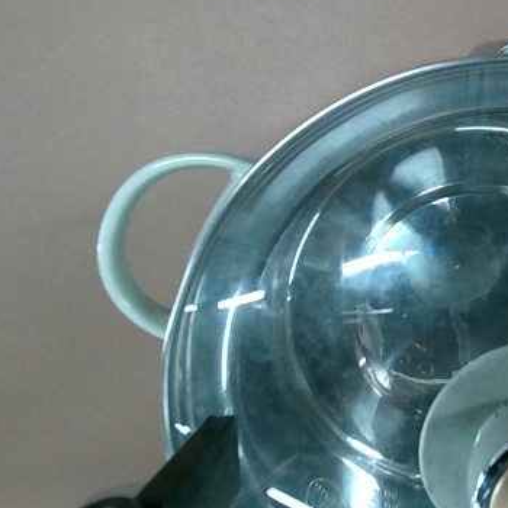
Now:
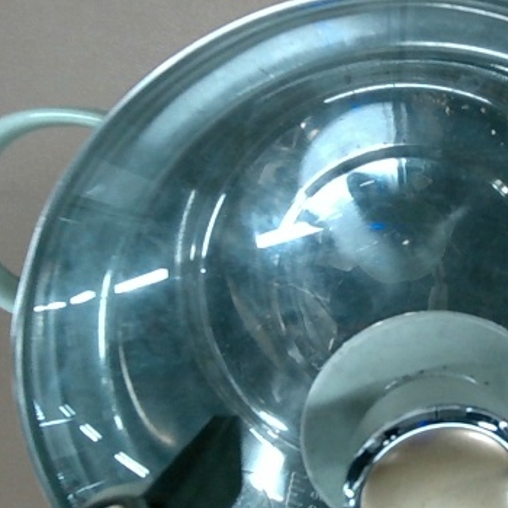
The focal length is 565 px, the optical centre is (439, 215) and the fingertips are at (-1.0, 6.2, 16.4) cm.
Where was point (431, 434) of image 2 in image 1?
out of view
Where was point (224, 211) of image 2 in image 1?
[308, 246]
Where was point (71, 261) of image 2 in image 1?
[208, 290]
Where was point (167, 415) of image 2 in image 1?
[265, 432]
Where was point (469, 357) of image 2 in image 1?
out of view
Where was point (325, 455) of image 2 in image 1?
[441, 466]
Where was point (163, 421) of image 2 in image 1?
[262, 438]
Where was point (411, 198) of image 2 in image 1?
[473, 230]
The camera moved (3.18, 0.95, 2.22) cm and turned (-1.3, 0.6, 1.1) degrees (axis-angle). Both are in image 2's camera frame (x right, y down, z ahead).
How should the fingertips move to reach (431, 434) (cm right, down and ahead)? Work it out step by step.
Same point in image 1: out of view, so can't triangulate
Depth by eye ≈ 12.6 cm
Right of the camera = (x - centre x) * depth / focal length = (431 - 439) * 12.6 / 565 = -0.2 cm
Down from the camera = (y - centre y) * depth / focal length = (434 - 215) * 12.6 / 565 = 4.9 cm
Offset = (right, down, depth) - fingertips = (-0.2, 4.9, 12.6) - (-1.0, 6.2, 16.4) = (0.8, -1.3, -3.8) cm
Between the fingers? maybe
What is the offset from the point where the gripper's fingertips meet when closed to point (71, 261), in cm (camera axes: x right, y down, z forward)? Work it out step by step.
Same point in image 1: (208, 290)
Lens distortion: small
Corrected for the turn = (208, 290) rotated by (1.3, -0.6, -1.1) degrees = (203, 282)
Parallax in x = 203 - 71 = 132 px
Pixels from centre = 203 - 439 = -236 px
Depth = (focal length * move right - pixels from centre * move ahead) / parallax = (565 * 3.18 - (-236) * 2.22) / 132 = (1796.7 - (-523.92)) / 132 = 2320.62 / 132 = 17.6 cm
Right of the camera ≈ -11.6 cm
Down from the camera ≈ 1.5 cm
Offset = (right, down, depth) - fingertips = (-11.6, 1.5, 17.6) - (-1.0, 6.2, 16.4) = (-10.6, -4.7, 1.2) cm
Between the fingers? no
